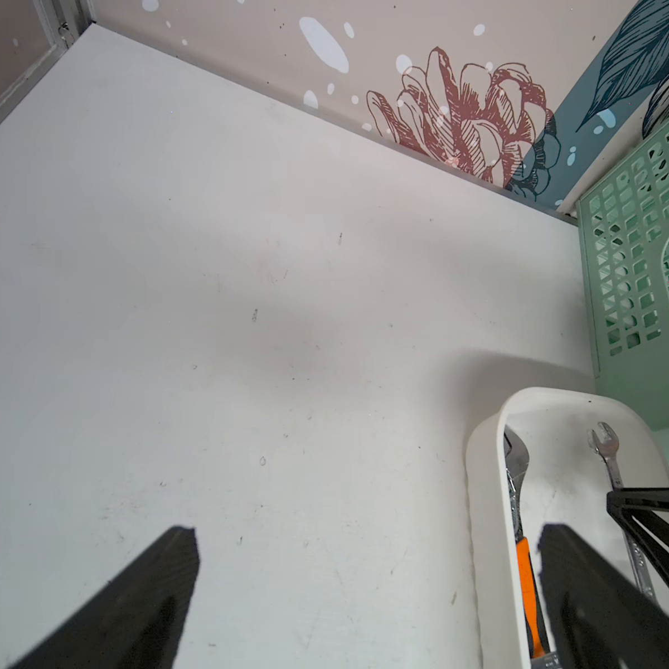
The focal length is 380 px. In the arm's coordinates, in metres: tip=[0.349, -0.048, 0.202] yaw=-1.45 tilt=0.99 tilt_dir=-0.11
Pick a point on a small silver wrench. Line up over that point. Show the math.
Small silver wrench: at (605, 444)
Going straight down, the gripper lands at: (277, 538)
Offset right in the picture ≈ 0.272 m
Offset up in the picture ≈ 0.069 m
Picture right, in the arm's axes = (cos(yaw), sin(yaw)) = (cos(-1.45), sin(-1.45)) = (0.121, -0.993)
Picture up, in the arm's axes = (-sin(yaw), cos(yaw)) = (0.993, 0.121)
Move = offset right × picture right + offset up × picture up = 0.272 × (0.121, -0.993) + 0.069 × (0.993, 0.121) = (0.101, -0.262) m
Target = tip + move = (0.349, -0.048) + (0.101, -0.262) = (0.450, -0.310) m
Distance to move = √(0.101² + (-0.262)²) = 0.281 m
Already lined up (within 0.02 m)? 0.281 ≥ 0.02, so no
